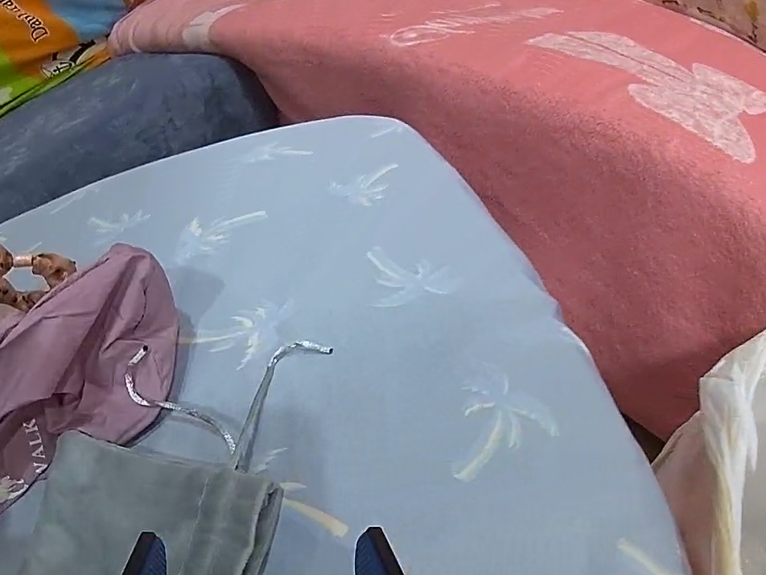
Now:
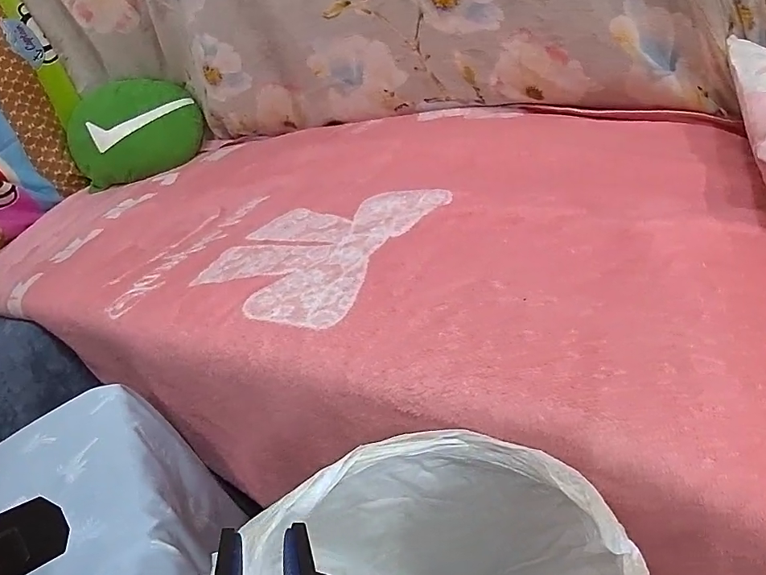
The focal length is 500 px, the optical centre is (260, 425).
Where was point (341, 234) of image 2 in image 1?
[691, 80]
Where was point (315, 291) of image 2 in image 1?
[705, 117]
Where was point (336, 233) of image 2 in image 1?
[683, 76]
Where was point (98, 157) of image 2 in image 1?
out of view
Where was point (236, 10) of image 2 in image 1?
out of view
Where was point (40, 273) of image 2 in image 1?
[240, 4]
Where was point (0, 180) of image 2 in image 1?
out of view
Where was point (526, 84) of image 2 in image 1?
out of view
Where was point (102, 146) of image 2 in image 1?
out of view
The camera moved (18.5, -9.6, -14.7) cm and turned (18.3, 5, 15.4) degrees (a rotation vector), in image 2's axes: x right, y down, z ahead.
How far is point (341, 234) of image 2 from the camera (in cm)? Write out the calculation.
In image 1: (691, 80)
Lens distortion: too large to triangulate
Estimated depth ≈ 49.8 cm
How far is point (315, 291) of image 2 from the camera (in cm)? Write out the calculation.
In image 1: (705, 117)
Lens distortion: too large to triangulate
Estimated depth ≈ 43.1 cm
